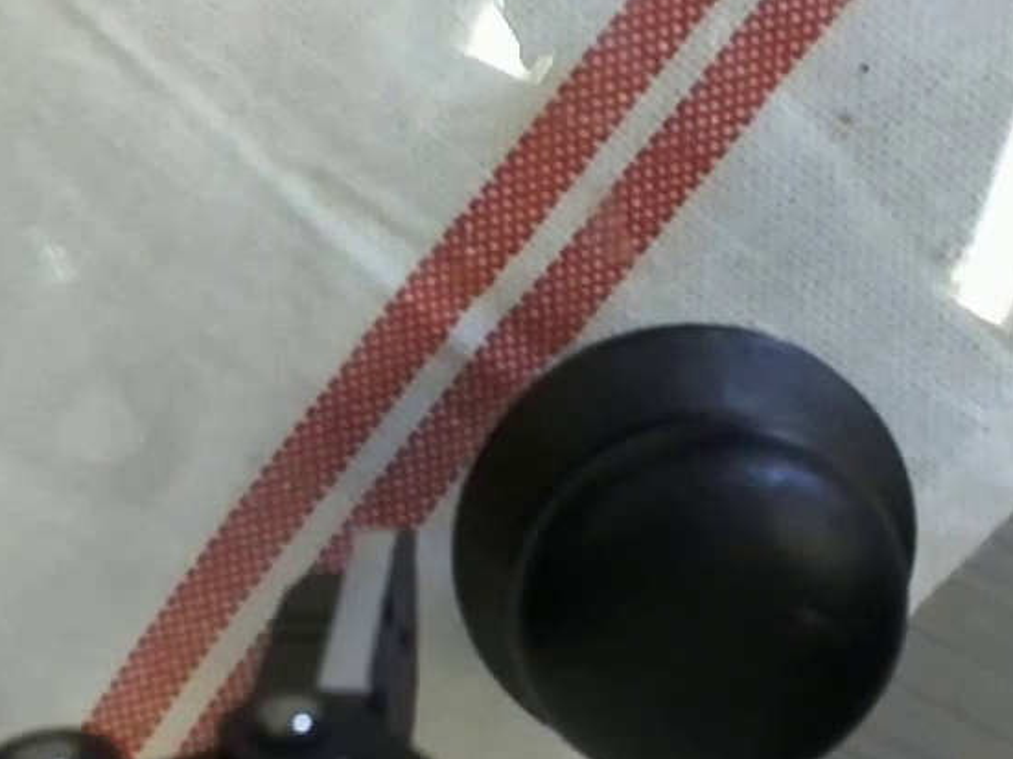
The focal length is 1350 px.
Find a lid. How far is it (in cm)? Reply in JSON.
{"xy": [396, 74], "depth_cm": 19.0}
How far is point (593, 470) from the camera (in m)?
0.167
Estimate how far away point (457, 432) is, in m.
0.204
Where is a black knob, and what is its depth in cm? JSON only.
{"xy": [682, 540], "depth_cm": 16.3}
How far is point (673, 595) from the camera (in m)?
0.165
